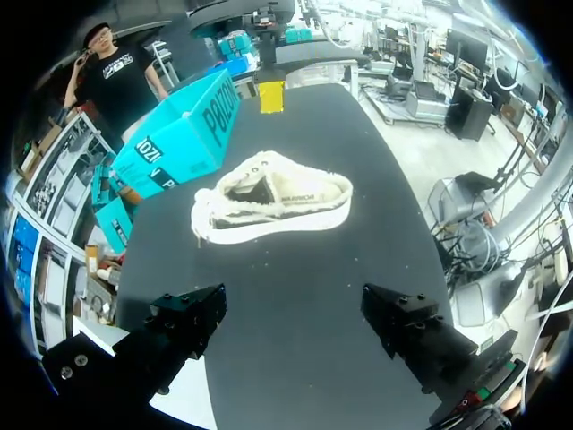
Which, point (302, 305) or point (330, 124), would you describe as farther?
point (330, 124)

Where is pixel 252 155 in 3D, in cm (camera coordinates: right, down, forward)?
(-8.6, -14.6, 40.6)

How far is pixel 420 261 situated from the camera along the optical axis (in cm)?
23.1

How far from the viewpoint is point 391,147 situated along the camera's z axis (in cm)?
128.5

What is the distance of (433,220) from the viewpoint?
86.2cm

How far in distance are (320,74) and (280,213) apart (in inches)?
132.79

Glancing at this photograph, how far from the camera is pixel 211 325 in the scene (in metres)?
0.081

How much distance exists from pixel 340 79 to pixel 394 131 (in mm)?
1814

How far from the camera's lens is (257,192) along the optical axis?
279 mm

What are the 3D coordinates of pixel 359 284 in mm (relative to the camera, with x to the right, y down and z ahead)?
(93, 88, 236)

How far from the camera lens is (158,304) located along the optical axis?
62 millimetres

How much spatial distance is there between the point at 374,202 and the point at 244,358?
0.316 m

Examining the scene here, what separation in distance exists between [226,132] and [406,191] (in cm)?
44.8

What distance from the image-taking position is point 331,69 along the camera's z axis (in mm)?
2375

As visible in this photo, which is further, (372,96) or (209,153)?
(372,96)

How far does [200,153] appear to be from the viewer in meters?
0.349

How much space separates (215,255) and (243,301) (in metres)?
0.095

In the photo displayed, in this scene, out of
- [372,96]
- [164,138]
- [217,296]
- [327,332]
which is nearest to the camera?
[217,296]

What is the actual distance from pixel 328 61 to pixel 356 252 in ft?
4.039

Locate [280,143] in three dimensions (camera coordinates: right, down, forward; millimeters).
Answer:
(-23, -175, 410)

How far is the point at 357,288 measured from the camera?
0.769 feet

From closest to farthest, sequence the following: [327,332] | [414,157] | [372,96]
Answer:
[327,332] < [414,157] < [372,96]

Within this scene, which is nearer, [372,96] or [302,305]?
[302,305]
